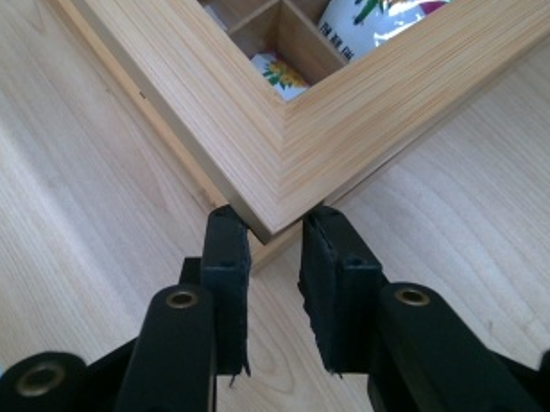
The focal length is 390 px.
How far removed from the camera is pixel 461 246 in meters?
0.219

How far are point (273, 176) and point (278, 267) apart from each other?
12.4 centimetres

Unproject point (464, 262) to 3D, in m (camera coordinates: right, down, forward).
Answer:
(0.101, 0.030, 0.218)

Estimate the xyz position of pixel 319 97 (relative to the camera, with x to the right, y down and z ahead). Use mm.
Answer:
(11, -28, 101)

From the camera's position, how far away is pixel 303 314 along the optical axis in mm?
207

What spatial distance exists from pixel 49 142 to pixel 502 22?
0.225 metres

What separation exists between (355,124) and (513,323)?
0.565 ft

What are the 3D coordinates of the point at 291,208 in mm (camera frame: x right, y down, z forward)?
(4, 1, 93)

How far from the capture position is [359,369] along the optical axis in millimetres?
83

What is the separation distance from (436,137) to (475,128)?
2.4cm

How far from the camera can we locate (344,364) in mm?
83

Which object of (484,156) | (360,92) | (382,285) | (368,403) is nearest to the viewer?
(382,285)

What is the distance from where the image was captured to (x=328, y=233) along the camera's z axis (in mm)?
88

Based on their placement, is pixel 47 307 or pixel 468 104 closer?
pixel 47 307

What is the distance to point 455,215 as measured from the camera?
0.730ft

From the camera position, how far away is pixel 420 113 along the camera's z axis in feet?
0.342

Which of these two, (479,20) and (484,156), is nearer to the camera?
(479,20)

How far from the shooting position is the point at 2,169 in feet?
0.704

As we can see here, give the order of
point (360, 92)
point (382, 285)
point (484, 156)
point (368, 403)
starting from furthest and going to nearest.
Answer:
1. point (484, 156)
2. point (368, 403)
3. point (360, 92)
4. point (382, 285)

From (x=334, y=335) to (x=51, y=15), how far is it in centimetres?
26.7

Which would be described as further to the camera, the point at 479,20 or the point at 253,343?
the point at 253,343

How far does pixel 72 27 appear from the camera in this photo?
235 mm

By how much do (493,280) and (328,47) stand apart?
5.95 inches
